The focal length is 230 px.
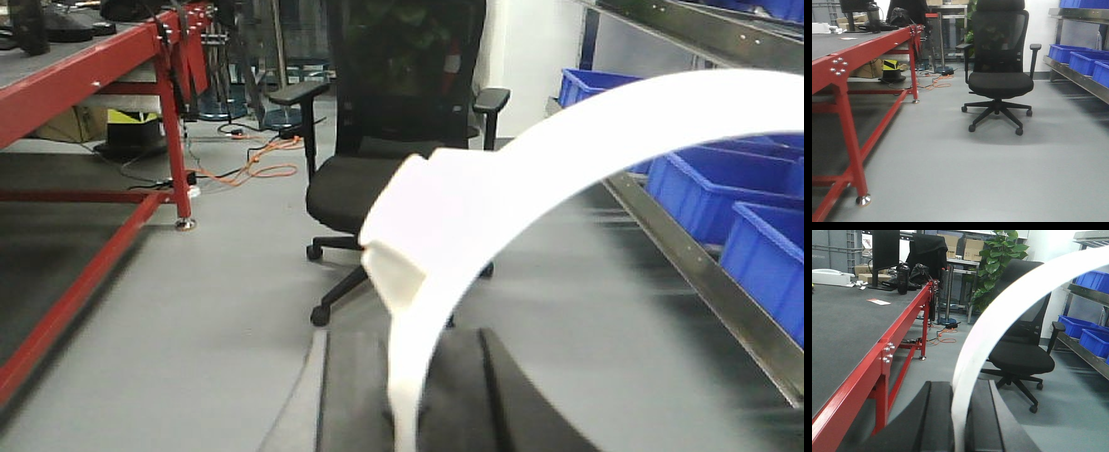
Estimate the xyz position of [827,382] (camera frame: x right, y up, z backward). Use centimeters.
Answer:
(-33.3, -13.5, -59.6)

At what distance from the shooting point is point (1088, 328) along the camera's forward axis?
2560mm

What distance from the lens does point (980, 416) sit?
0.267ft

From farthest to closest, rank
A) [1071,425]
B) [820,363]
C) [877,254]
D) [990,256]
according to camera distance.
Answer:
1. [990,256]
2. [1071,425]
3. [877,254]
4. [820,363]

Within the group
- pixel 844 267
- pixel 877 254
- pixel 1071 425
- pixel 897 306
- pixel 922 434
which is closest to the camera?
pixel 922 434

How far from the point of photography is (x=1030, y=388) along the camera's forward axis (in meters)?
2.198

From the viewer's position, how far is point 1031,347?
6.693 feet

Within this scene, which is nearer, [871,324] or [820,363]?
[820,363]

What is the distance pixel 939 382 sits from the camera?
4.02 inches

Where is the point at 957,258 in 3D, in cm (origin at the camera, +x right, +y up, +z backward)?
(2.3, 111.0, -352.1)

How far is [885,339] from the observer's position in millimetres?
914

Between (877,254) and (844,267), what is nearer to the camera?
(877,254)

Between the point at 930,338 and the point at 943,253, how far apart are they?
1.090m

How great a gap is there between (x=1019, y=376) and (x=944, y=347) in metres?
1.006

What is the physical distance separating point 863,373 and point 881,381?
0.874 feet

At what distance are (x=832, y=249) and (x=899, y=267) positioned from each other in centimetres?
91.5

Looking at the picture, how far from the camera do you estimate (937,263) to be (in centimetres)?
251.5

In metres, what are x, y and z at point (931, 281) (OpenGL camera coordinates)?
(-0.265, 0.523, -2.437)

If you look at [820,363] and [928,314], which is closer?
[820,363]

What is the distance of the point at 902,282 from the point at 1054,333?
1.296m

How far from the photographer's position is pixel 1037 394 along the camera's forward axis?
83.52 inches

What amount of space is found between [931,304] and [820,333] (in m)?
1.479

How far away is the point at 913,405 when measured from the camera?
0.288 ft
